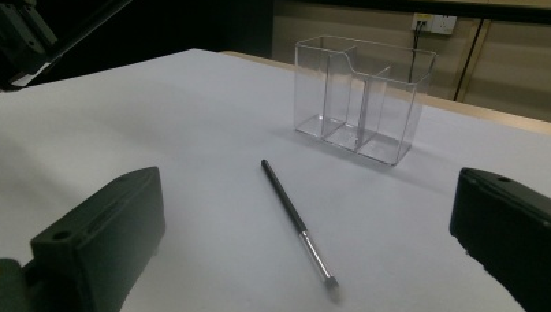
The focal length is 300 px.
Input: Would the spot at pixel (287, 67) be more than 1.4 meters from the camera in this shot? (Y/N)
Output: N
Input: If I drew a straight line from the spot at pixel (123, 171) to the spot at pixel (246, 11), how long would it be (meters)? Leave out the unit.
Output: 1.12
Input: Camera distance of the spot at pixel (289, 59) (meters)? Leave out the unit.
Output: 1.77
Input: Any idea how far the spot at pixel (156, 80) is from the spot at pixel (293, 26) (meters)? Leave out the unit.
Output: 1.32
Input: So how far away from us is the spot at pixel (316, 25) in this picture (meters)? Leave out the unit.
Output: 1.58
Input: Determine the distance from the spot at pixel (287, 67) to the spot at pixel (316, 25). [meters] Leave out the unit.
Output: 1.08
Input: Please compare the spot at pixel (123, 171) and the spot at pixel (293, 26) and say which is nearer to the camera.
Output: spot at pixel (123, 171)
